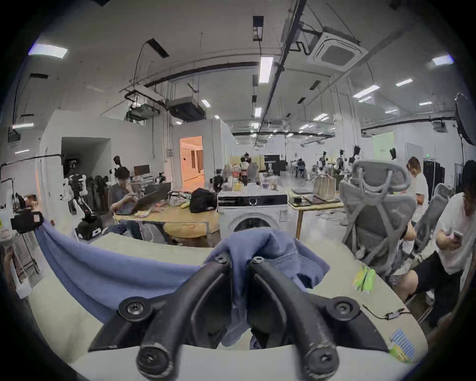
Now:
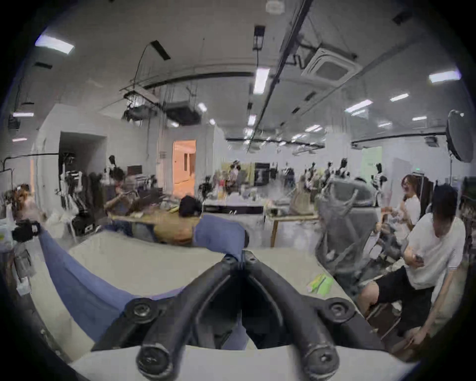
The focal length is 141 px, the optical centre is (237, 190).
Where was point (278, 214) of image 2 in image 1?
[302, 203]
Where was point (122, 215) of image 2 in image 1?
[128, 214]
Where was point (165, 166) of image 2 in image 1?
[173, 164]
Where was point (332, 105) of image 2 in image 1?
[338, 93]
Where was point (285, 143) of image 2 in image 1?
[292, 135]
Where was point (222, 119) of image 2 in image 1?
[227, 114]
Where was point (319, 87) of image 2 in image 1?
[324, 75]
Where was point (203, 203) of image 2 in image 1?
[218, 195]
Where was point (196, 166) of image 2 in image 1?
[205, 162]
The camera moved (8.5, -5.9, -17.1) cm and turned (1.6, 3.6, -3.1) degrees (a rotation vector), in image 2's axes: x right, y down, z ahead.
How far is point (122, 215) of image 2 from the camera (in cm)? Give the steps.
Same point in image 1: (128, 214)
Lens distortion: too large to triangulate
Depth by eye ≈ 108.6 cm
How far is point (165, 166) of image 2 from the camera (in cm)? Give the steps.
Same point in image 1: (173, 164)
Lens distortion: too large to triangulate
Depth by eye ≈ 587.8 cm
